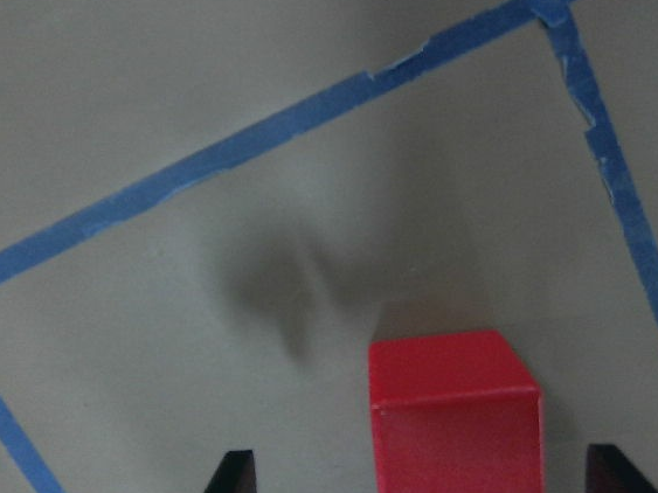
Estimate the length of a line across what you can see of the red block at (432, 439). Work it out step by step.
True size ≈ 4.5 cm
Opposite edges: (375, 445), (540, 430)
Size in the image = √((540 - 375)² + (445 - 430)²) = 166 px
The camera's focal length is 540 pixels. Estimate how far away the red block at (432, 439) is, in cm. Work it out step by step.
Distance = focal length × true size / size in the image = 540 × 4.5 / 166 = 14.6 cm
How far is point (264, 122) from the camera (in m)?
0.17
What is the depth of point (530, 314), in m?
0.19
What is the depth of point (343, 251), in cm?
18.1
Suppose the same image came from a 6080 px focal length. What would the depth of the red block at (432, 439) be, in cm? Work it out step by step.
Distance = focal length × true size / size in the image = 6080 × 4.5 / 166 = 164.8 cm
